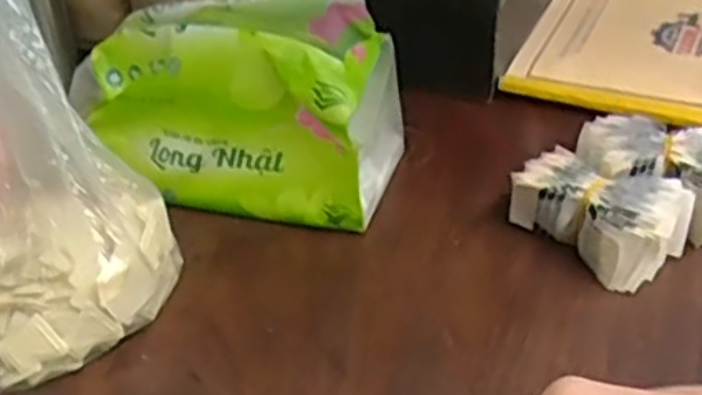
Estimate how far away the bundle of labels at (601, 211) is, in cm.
47.8
